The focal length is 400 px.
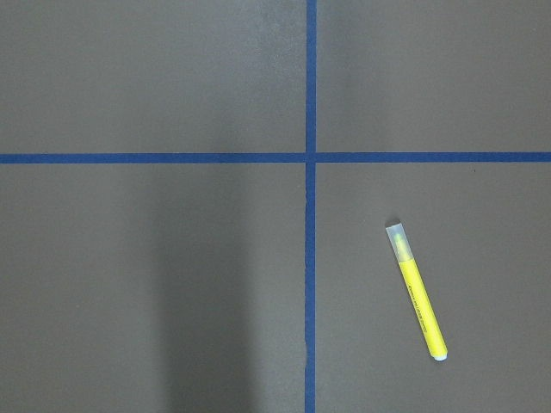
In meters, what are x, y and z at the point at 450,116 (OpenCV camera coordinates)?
(0.172, -0.087, 0.391)

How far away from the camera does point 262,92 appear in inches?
15.69

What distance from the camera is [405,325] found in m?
0.387

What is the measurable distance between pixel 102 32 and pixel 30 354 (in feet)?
1.102

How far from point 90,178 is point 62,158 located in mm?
36

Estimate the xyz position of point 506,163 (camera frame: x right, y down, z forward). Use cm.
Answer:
(22.6, -4.1, 38.7)

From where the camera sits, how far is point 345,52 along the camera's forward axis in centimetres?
39.6

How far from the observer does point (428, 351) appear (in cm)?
38.5

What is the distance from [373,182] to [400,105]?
82mm

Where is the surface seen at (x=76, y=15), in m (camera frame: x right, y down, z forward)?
(-0.206, -0.196, 0.408)

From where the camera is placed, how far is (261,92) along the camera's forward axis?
0.398m

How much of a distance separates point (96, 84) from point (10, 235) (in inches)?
6.98

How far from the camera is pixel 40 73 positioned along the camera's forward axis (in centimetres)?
40.8

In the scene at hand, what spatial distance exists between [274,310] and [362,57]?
0.266 m

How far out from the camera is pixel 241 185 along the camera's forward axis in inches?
15.62

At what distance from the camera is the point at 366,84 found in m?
0.395

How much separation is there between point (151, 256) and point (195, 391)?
14.0 centimetres

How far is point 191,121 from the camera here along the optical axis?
0.400 meters
